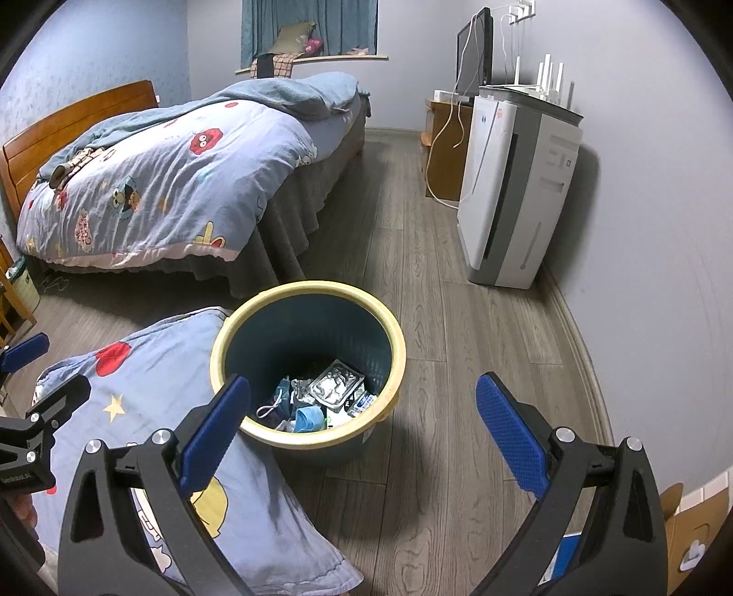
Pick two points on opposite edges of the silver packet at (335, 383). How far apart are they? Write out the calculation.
Real size ≈ 6.5 cm
Opposite edges: (322, 372), (349, 396)
Size in the image = √((349 - 322)² + (396 - 372)²) = 36 px
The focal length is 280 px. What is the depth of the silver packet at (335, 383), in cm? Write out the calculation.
Distance = focal length · real size / size in the image = 280 · 6.5 / 36 = 50.6 cm
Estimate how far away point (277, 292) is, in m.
0.427
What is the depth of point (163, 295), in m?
0.795
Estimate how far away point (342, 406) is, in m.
0.470
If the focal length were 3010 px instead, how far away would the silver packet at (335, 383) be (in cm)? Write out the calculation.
Distance = focal length · real size / size in the image = 3010 · 6.5 / 36 = 543.5 cm
